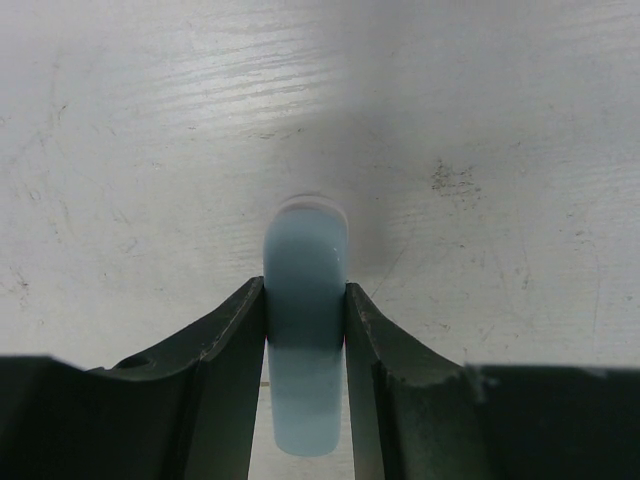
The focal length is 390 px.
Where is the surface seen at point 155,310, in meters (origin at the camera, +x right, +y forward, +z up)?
(-0.075, 0.181, -0.030)

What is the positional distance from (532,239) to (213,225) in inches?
5.02

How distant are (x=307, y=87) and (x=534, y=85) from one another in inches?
3.01

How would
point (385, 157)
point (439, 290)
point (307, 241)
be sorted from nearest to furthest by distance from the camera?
point (307, 241) < point (385, 157) < point (439, 290)

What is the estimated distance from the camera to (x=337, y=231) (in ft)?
0.407

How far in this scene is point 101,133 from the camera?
147 mm

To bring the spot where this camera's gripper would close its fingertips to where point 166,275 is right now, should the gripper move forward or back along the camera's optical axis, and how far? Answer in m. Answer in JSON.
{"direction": "forward", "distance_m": 0.023}

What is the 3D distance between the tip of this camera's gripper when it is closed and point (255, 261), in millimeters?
29

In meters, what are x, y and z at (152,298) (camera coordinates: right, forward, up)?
(-0.075, 0.178, -0.025)

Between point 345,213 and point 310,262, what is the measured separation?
39mm

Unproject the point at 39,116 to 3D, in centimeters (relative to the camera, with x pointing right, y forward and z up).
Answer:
(-10.5, 14.6, 4.8)

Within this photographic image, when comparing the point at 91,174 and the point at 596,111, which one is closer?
the point at 596,111

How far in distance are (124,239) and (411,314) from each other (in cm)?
12.8

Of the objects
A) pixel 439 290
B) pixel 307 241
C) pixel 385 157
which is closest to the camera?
pixel 307 241

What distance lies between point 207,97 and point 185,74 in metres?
0.010

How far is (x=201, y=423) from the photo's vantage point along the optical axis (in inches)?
2.75

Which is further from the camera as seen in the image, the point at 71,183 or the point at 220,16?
the point at 71,183

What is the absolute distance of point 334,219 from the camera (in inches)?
5.00

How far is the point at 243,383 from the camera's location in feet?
0.342

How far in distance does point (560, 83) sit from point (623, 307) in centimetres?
10.0

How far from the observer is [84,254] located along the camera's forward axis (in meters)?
0.171

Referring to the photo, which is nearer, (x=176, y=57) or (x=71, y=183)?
(x=176, y=57)

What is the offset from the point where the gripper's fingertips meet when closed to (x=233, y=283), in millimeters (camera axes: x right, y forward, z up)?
(-32, 23, 0)

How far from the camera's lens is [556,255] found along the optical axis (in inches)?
6.14

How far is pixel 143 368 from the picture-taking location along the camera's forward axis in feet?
0.220

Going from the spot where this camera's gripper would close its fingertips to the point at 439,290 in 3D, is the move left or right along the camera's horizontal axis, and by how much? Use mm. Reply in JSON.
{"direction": "right", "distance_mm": 56}

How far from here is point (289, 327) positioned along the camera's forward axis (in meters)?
0.131
